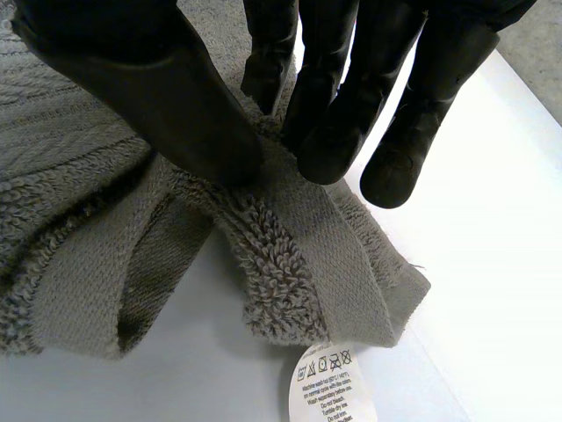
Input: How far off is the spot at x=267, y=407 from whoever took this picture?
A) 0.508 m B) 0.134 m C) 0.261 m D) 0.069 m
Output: B)
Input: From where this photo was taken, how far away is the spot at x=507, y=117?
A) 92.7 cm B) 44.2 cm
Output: B)
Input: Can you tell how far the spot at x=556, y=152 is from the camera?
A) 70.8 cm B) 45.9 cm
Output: B)
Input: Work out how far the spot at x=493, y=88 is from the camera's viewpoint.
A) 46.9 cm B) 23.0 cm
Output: A)
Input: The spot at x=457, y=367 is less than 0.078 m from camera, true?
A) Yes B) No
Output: B)
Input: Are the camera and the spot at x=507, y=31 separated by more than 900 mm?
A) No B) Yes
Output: A)
